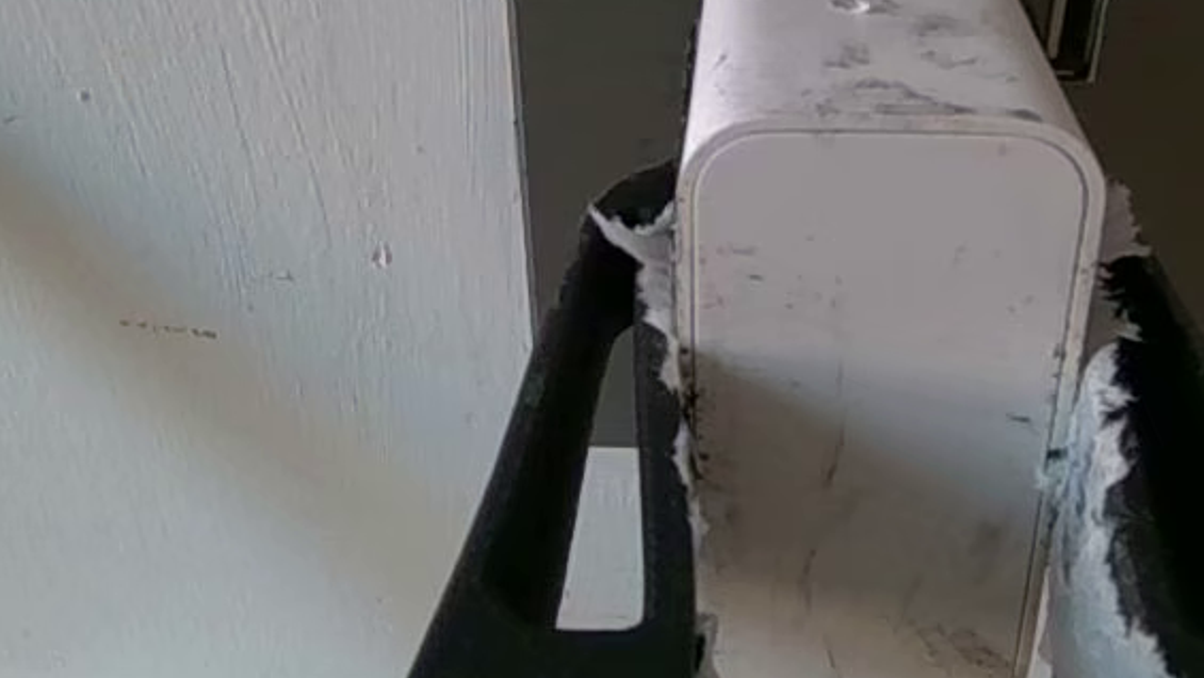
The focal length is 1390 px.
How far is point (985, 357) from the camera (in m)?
0.10
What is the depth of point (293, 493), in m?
0.21
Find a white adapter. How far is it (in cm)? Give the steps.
Position in the image: (889, 175)
Edge pixels: (675, 322), (1080, 333)
Size in pixels = sqrt((1080 - 675)^2 + (333 - 322)^2) = 405 px
Physical size ≈ 2.9 cm
Distance = focal length * physical size / size in pixels = 1390 * 2.9 / 405 = 10.0 cm
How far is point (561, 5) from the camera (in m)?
0.15
